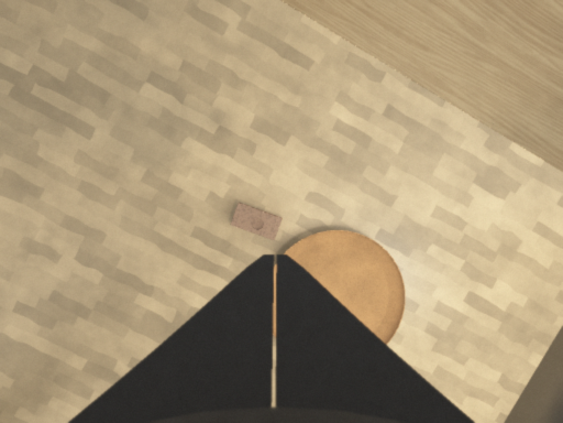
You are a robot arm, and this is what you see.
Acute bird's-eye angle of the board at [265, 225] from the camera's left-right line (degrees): 20°
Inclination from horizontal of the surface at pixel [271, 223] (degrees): 1°
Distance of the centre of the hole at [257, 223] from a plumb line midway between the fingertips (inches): 0.8 inches
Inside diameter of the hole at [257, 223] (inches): 0.6 inches
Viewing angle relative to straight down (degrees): 5°
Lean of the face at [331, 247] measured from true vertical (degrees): 89°
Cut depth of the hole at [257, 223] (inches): 0.2 inches
